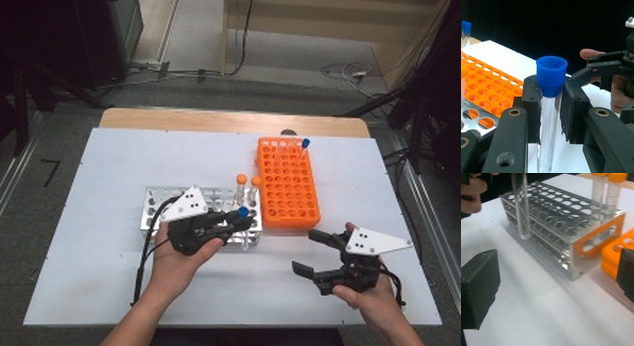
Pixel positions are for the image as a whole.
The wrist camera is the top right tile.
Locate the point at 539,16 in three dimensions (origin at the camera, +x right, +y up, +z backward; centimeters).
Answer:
(-6.1, 50.0, -110.9)

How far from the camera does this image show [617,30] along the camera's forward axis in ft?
3.058

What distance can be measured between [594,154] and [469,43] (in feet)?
1.931

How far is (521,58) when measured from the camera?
1.701 ft

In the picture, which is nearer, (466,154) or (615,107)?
(466,154)

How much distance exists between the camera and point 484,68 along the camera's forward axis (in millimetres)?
320

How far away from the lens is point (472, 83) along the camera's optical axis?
266 mm

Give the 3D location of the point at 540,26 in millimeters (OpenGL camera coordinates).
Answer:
(-52, 434, -1128)

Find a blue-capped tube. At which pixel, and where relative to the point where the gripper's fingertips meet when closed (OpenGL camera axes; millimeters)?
[550,104], offset (3, -9, 15)

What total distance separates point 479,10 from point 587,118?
146.9 cm

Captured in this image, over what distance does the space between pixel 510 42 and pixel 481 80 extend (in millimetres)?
1088

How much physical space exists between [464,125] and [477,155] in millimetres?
126

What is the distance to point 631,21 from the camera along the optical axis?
0.229 meters

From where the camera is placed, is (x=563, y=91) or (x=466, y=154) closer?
(x=466, y=154)

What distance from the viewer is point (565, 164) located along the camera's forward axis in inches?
9.85

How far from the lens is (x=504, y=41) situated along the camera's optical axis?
1319 mm

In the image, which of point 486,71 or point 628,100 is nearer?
point 628,100

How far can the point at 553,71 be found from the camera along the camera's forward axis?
8.8 cm
